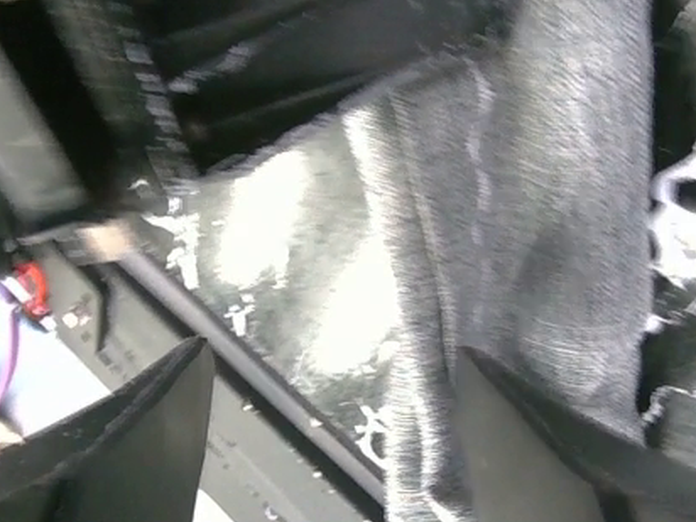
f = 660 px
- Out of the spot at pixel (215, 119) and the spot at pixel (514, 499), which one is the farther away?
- the spot at pixel (215, 119)
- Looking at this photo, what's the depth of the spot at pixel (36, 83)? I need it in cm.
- ~10.0 centimeters
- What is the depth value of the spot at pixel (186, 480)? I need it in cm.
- ~12.0 centimeters
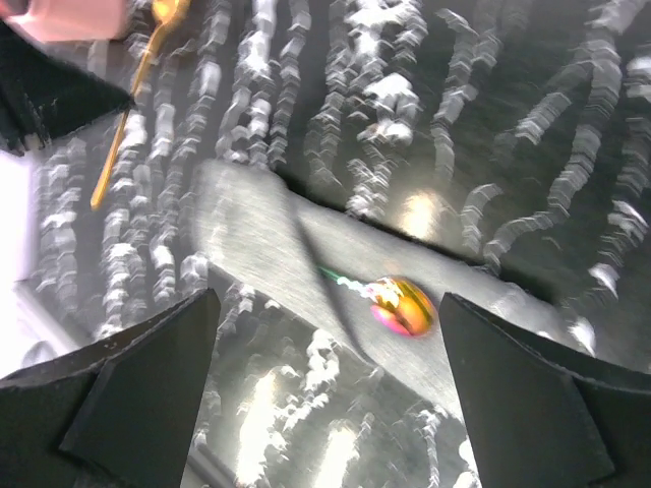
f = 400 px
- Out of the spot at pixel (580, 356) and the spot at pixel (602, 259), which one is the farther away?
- the spot at pixel (602, 259)
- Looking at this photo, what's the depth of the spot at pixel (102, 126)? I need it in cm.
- ~46.3 centimeters
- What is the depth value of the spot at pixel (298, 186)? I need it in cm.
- ~31.4 centimeters
